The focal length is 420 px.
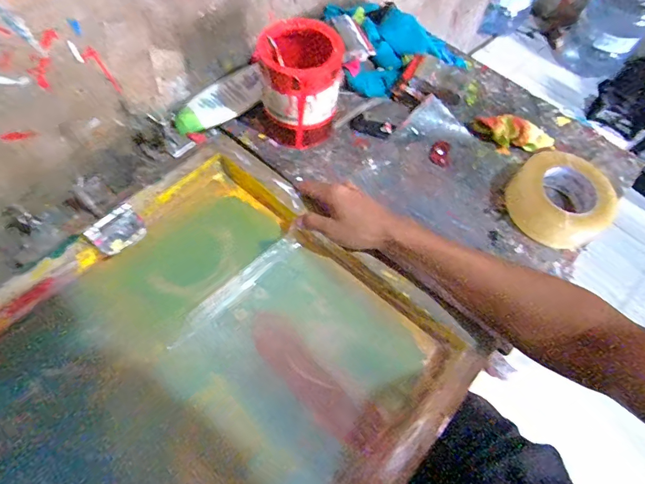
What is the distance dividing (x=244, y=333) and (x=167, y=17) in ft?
1.357

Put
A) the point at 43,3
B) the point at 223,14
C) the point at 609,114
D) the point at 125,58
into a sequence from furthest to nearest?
1. the point at 609,114
2. the point at 223,14
3. the point at 125,58
4. the point at 43,3

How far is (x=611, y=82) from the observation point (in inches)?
63.08

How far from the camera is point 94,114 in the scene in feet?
1.814

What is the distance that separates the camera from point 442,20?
1043 mm

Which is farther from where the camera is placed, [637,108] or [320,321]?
[637,108]

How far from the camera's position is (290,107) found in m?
0.555

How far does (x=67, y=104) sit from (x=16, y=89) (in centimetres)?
5.9

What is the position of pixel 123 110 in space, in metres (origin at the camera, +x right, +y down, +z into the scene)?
(-0.278, -0.184, 0.579)

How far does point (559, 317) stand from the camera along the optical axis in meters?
0.405

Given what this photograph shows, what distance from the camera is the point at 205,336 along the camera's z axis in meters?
0.482

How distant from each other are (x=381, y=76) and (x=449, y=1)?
48.4cm

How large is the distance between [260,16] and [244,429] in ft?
1.892

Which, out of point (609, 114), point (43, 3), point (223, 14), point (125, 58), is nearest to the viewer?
point (43, 3)

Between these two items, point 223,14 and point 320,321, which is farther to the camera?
point 223,14

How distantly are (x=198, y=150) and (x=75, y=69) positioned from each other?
168 millimetres

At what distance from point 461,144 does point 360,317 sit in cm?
32.7

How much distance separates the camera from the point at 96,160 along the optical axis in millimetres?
599

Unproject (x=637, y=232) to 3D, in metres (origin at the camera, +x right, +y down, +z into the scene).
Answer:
(0.992, -0.029, 1.307)

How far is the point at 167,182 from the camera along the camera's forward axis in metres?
0.552

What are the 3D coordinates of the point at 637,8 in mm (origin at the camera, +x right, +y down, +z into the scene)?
(1095, -812, 1443)

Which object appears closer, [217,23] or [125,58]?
[125,58]

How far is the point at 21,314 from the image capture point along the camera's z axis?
473mm
